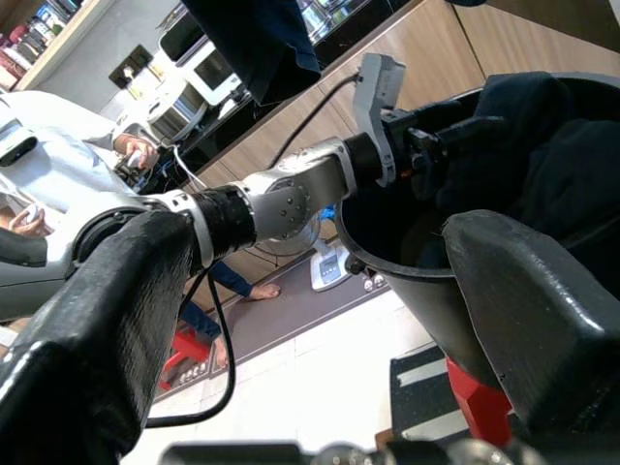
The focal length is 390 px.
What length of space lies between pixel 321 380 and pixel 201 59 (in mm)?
1184

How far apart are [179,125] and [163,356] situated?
1.56 m

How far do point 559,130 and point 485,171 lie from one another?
6.2cm

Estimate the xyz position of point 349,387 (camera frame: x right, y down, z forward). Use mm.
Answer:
(118, 444, 1051)

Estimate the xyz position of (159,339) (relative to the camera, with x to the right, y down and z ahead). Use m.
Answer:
(-0.030, 0.023, 0.079)

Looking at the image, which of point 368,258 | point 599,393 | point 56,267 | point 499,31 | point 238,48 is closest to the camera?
point 599,393

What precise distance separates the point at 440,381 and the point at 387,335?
0.761ft

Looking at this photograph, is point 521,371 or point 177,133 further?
point 177,133

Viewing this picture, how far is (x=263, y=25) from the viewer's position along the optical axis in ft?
1.74

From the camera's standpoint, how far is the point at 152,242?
75 mm

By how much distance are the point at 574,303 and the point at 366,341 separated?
1.11m

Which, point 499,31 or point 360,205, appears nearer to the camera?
point 360,205

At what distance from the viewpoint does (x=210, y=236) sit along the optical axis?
0.28 m

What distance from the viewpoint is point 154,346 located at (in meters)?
0.07

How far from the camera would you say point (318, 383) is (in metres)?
1.14

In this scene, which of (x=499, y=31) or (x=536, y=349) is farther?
(x=499, y=31)

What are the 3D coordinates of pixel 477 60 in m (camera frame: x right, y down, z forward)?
(0.527, -0.506, 1.176)

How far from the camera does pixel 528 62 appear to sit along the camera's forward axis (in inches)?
38.26

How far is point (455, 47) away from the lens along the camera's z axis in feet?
3.83

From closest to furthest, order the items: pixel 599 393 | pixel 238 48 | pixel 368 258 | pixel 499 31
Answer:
pixel 599 393 < pixel 368 258 < pixel 238 48 < pixel 499 31

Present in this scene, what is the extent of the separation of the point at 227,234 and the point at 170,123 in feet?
4.48

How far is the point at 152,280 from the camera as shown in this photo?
0.07 metres

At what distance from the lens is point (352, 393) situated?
1031 mm
